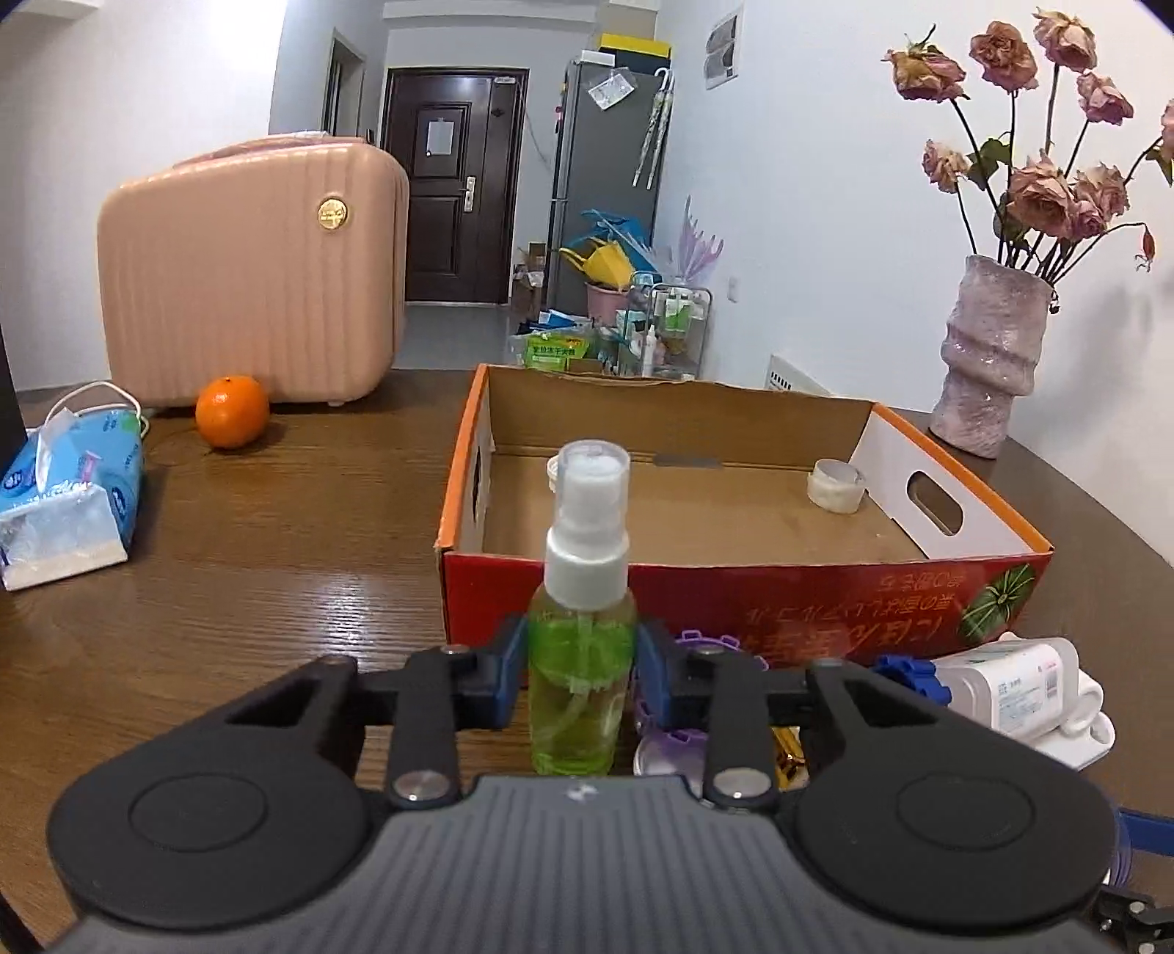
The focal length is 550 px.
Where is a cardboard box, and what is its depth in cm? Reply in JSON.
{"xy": [731, 544], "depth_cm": 33.4}
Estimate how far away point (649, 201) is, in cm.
268.3
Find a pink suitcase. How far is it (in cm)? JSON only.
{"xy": [263, 256], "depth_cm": 36.5}
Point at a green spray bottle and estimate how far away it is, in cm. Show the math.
Location: (580, 621)
Edges: (530, 607), (635, 607)
Size in pixels = 635 - 530 = 105 px
Actual size ≈ 2.7 cm
Distance = focal length × actual size / size in pixels = 550 × 2.7 / 105 = 14.1 cm
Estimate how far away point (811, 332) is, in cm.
132.9
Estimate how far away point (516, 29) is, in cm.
327.9
